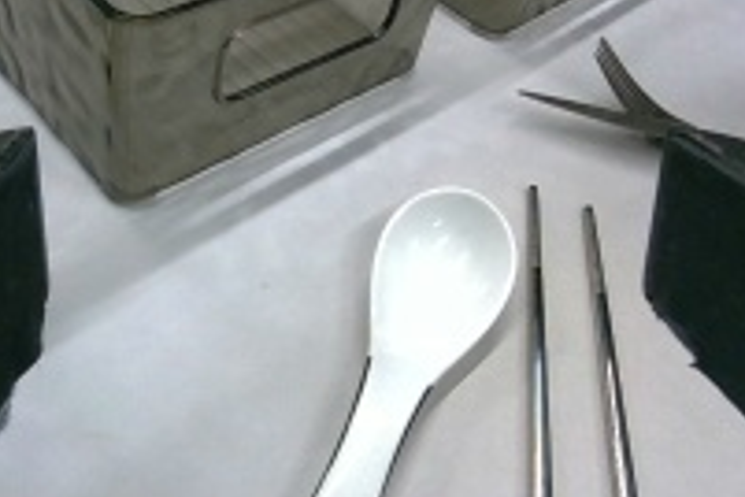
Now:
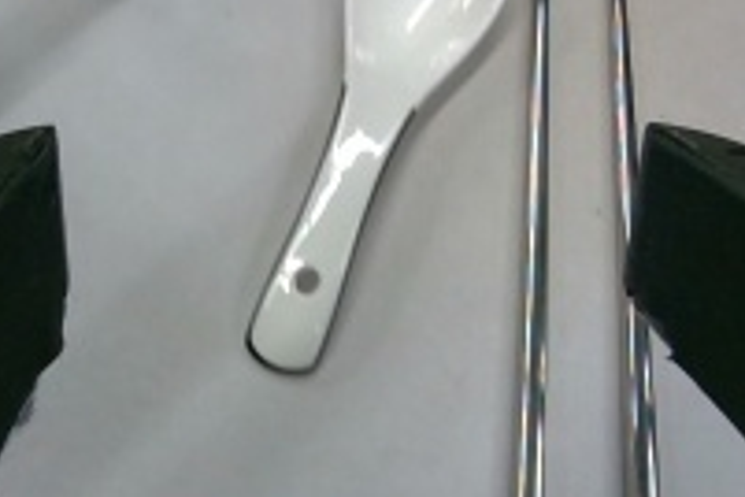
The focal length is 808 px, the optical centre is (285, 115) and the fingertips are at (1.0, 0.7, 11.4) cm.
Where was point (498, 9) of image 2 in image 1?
[502, 305]
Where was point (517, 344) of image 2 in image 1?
out of view
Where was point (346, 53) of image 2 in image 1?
[370, 330]
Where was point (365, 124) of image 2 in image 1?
[387, 395]
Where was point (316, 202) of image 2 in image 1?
[341, 464]
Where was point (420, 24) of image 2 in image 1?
[437, 310]
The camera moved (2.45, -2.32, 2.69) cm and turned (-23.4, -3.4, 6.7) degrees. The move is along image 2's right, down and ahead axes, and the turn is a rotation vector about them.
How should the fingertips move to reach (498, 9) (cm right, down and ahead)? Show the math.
Same point in image 1: (502, 305)
Lens distortion: small
Corrected for the turn = (502, 305) rotated by (23.4, 3.4, -6.7) degrees = (555, -59)
Shift in y = -59 - 9 = -68 px
Pixels from centre = -59 - 115 = -174 px
Depth = (focal length * move down - pixels from centre * move ahead) / shift = (808 * (-2.32) - (-174) * 2.69) / (-68) = (-1874.56 - (-468.06)) / (-68) = -1406.5 / (-68) = 20.7 cm
Right of the camera = (x - centre x) * depth / focal length = (498 - 285) * 20.7 / 808 = 5.5 cm
Down from the camera = (y - centre y) * depth / focal length = (9 - 115) * 20.7 / 808 = -2.7 cm
From the fingertips = (right, down, depth) - fingertips = (5.5, -2.7, 20.7) - (1.0, 0.7, 11.4) = (4.5, -3.4, 9.3) cm
Is that point where the fingertips would close? no
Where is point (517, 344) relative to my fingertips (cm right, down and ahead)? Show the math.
Same point in image 1: out of view, so can't triangulate
Depth ≈ 18.7 cm
Right of the camera = (x - centre x) * depth / focal length = (517 - 285) * 18.7 / 808 = 5.4 cm
Down from the camera = (y - centre y) * depth / focal length = (344 - 115) * 18.7 / 808 = 5.3 cm
From the fingertips = (right, down, depth) - fingertips = (5.4, 5.3, 18.7) - (1.0, 0.7, 11.4) = (4.4, 4.6, 7.3) cm
Is that point where the fingertips would close? no
